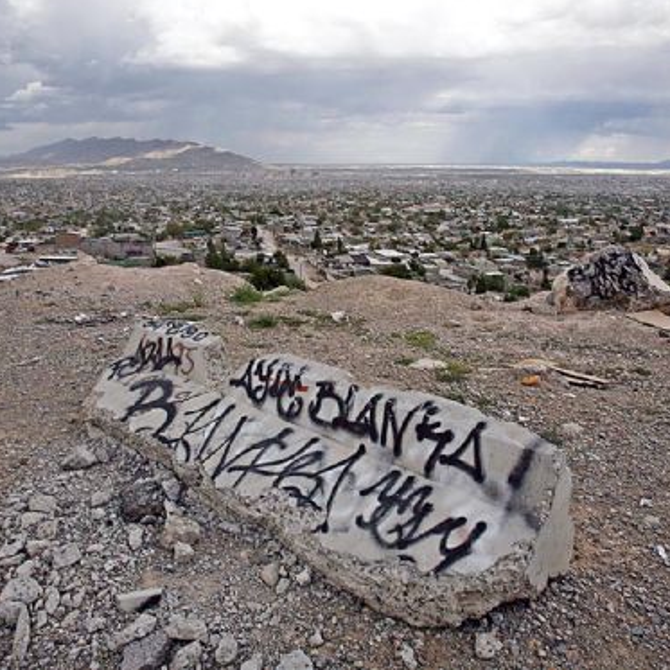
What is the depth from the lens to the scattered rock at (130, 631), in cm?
400.0
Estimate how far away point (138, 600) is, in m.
4.23
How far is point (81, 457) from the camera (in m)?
5.95
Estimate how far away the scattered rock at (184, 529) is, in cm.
483.6
